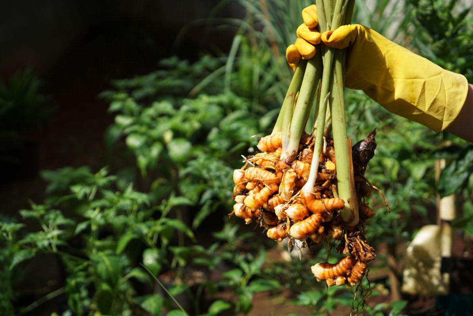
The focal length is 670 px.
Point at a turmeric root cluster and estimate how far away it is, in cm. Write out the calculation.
Position in the image: (302, 207)
Opposite edges: (254, 155), (371, 258)
Apparent span = √((371 − 254)² + (258 − 155)²) = 156 px
Actual span ≈ 20.1 cm
Distance from the camera = focal length × actual span ÷ apparent span = 670 × 20.1 ÷ 156 = 86.3 cm
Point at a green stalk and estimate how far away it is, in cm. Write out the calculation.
Position in the image: (343, 148)
Opposite edges: (336, 51), (350, 226)
Apparent span = √((350 − 336)² + (226 − 51)²) = 176 px
Actual span ≈ 22.0 cm
Distance from the camera = focal length × actual span ÷ apparent span = 670 × 22.0 ÷ 176 = 83.8 cm
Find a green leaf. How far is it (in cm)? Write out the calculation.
Position in the image: (177, 226)
Opposite edges: (162, 218), (194, 237)
Apparent span = √((194 − 162)² + (237 − 218)²) = 37 px
Actual span ≈ 8.2 cm
Distance from the camera = focal length × actual span ÷ apparent span = 670 × 8.2 ÷ 37 = 148.5 cm
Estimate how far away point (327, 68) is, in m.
0.870
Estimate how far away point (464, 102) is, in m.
0.965
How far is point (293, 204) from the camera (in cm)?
82.4
